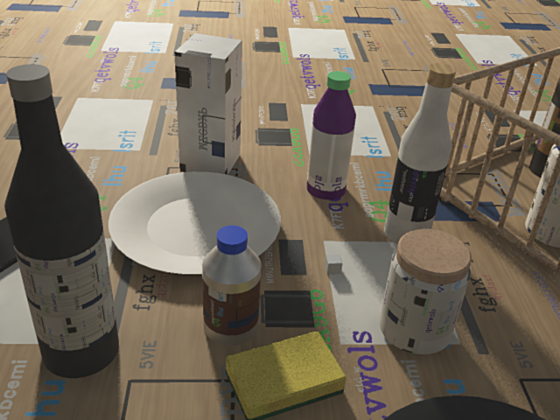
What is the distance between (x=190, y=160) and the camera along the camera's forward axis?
907mm

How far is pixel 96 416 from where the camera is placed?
0.576 meters

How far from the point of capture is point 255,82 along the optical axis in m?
1.188

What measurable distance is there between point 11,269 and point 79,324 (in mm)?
209

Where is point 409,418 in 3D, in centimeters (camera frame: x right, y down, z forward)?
(11.8, 19.1, 57.3)

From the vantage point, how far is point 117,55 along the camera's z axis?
1.257 meters

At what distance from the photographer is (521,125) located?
0.749m

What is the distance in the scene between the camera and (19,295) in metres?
0.697

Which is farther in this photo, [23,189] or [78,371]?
[78,371]

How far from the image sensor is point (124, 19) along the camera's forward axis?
56.13 inches

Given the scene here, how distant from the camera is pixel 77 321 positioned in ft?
1.865

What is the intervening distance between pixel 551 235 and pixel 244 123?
51.0 cm

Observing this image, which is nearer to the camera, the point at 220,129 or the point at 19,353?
the point at 19,353

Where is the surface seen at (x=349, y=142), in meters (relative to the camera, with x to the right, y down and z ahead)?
(0.093, -0.091, 0.840)

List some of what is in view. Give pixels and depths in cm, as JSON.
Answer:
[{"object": "plate", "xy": [190, 219], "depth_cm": 82.2}, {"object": "bottle", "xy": [59, 237], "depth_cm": 51.1}, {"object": "sponge", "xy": [284, 376], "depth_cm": 59.5}, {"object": "box", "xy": [208, 102], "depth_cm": 84.5}]

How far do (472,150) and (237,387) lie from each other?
0.555m

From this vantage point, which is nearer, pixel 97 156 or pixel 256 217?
pixel 256 217

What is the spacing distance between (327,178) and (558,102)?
354 mm
